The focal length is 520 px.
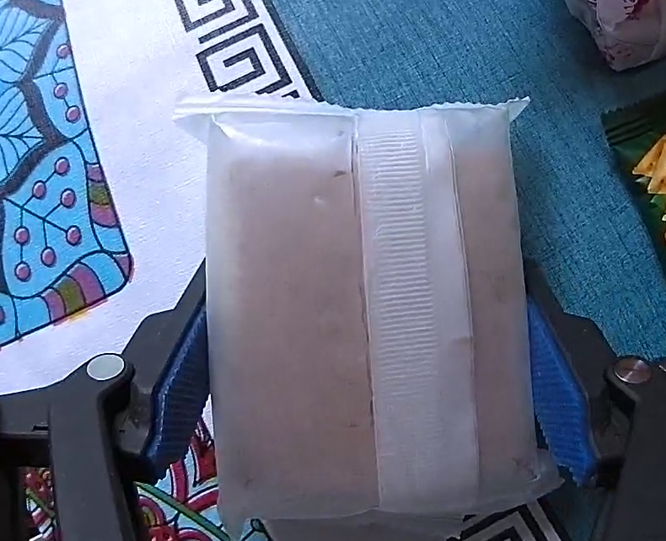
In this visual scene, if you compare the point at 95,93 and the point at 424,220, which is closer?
the point at 424,220

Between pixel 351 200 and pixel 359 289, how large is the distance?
0.056 feet

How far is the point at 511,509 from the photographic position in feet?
0.402

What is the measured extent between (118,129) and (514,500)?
5.59 inches

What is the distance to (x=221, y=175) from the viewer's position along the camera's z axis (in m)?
0.104

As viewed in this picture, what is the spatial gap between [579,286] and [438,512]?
0.069 meters

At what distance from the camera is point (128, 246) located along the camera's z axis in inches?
5.35

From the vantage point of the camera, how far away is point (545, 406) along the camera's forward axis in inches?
3.57

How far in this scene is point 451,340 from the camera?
0.096 metres

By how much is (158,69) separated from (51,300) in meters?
0.076

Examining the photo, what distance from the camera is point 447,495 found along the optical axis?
0.317 ft

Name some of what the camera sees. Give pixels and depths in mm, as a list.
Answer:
- white translucent snack packet (373, 296): 98 mm

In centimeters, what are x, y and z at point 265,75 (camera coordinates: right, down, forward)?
(-2.0, -5.5, 14.0)

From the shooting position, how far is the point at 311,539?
0.125 metres

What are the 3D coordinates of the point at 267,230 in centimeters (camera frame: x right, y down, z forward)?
(-1.3, -0.8, 10.1)

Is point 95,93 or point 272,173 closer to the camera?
point 272,173

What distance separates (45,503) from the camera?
0.121 metres

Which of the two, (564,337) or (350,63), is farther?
(350,63)
